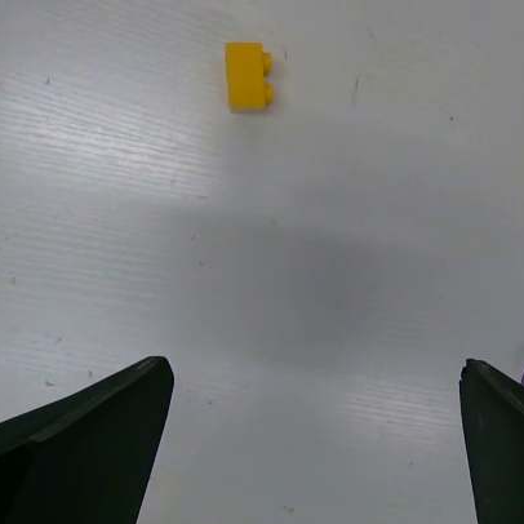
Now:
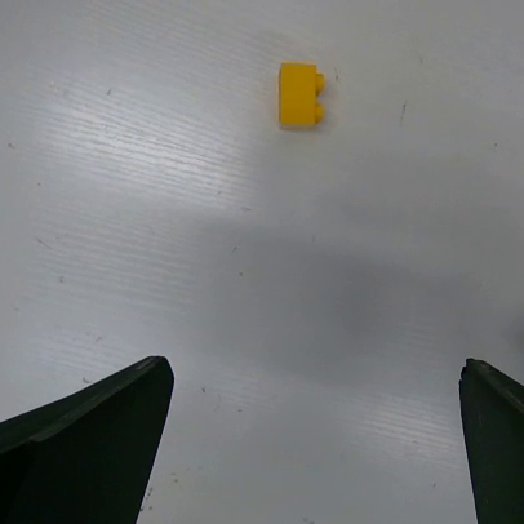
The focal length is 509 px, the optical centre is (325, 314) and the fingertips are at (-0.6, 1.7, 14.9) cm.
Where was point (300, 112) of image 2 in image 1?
[250, 93]
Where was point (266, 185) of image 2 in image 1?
[221, 171]
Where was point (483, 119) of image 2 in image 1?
[438, 93]
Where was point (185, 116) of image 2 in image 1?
[130, 104]
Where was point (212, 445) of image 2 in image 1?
[186, 440]
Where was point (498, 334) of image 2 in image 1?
[468, 310]
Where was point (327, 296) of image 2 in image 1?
[295, 281]
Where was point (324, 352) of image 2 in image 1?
[295, 339]
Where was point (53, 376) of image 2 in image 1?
[15, 381]
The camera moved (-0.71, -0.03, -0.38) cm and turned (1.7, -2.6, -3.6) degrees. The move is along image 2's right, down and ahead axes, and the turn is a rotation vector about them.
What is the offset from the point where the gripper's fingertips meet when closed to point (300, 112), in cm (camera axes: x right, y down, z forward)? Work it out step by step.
Match in image 1: (250, 93)
Lens distortion: small, but there's too little parallax to triangulate reliably
Estimated depth ≈ 27.6 cm
Right of the camera = (x − centre x) × depth ÷ focal length = (300 − 325) × 27.6 ÷ 509 = -1.4 cm
Down from the camera = (y − centre y) × depth ÷ focal length = (112 − 314) × 27.6 ÷ 509 = -11.0 cm
From the fingertips = (right, down, depth) − fingertips = (-1.4, -11.0, 27.6) − (-0.6, 1.7, 14.9) = (-0.8, -12.7, 12.7) cm
Would closing now pinch that exact spot? no
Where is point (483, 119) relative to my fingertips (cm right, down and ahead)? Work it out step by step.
Match in image 1: (438, 93)
Lens distortion: small
Corrected for the turn = (438, 93) rotated by (-1.7, 2.6, 3.6) degrees = (474, 116)
Parallax in x = 474 − 483 = -9 px, too small to triangulate
Estimated depth ≈ 31.8 cm
Right of the camera ≈ 10.0 cm
Down from the camera ≈ -12.3 cm
From the fingertips = (right, down, depth) − fingertips = (10.0, -12.3, 31.8) − (-0.6, 1.7, 14.9) = (10.6, -14.0, 16.9) cm
Would closing now pinch that exact spot? no
